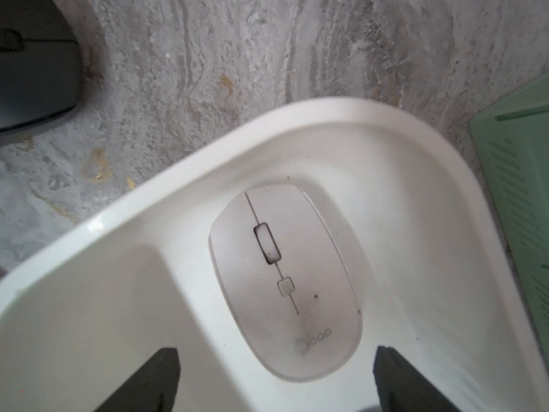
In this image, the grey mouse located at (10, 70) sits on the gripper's left.
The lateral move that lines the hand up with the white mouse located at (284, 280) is 0.3 centimeters left.
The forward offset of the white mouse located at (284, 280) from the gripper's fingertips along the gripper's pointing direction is 4.8 centimeters.
